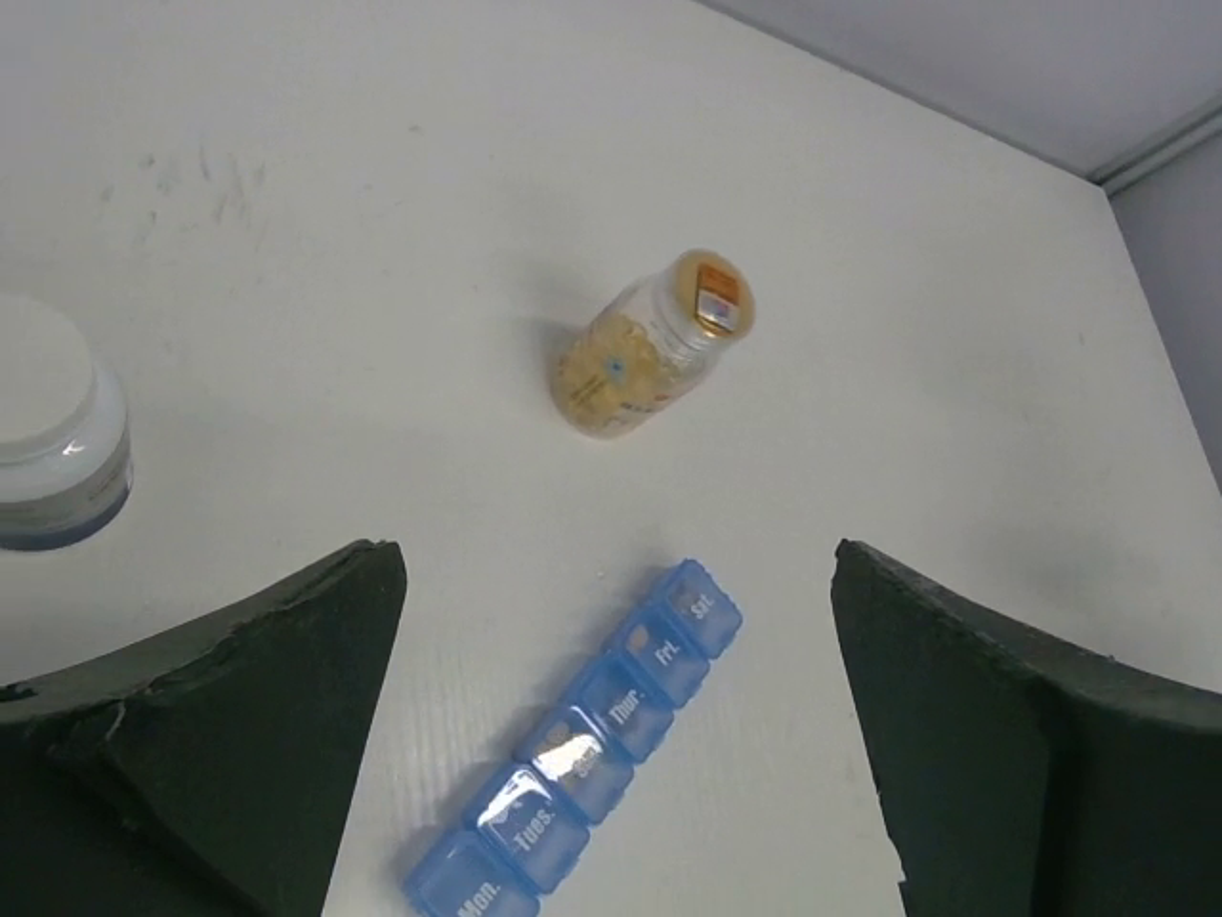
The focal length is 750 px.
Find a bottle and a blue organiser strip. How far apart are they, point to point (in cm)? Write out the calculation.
Bottle: at (655, 342), depth ≈ 29.3 cm
Blue organiser strip: at (524, 835), depth ≈ 25.4 cm
Difference in the image plane ≈ 18.1 cm
Depth difference = 29.3 − 25.4 = 3.9 cm
Distance = √(difference in the image plane² + depth difference²) = √(18.1² + 3.9²) = 18.5 cm
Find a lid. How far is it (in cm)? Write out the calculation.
Location: (44, 352)
Edge pixels: (47, 308), (47, 447)
Apparent size = 447 − 308 = 139 px
Actual size ≈ 3.4 cm
Depth = focal length × actual size / apparent size = 750 × 3.4 / 139 = 18.3 cm
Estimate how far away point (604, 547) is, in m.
0.334
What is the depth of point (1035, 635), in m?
0.094
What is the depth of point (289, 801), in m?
0.100
